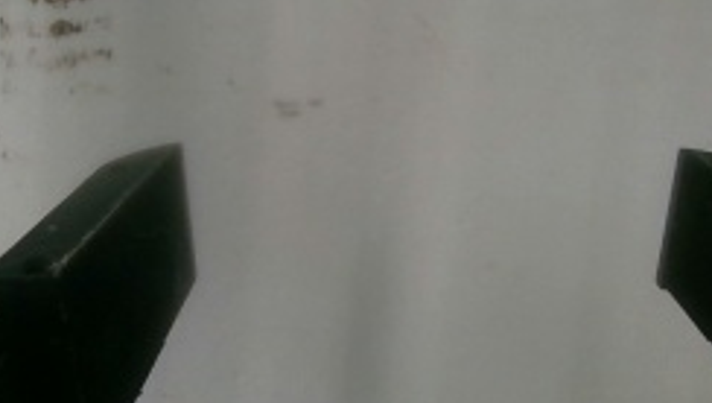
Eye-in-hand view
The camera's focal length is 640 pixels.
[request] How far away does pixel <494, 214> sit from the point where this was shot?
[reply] About 22.5 cm.
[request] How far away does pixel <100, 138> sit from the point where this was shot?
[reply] About 22.1 cm.
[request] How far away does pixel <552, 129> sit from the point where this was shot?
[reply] About 21.9 cm.
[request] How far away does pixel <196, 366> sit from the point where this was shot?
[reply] About 23.5 cm.
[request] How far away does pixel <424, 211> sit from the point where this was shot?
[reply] About 22.4 cm.
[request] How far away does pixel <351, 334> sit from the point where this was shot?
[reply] About 23.3 cm.
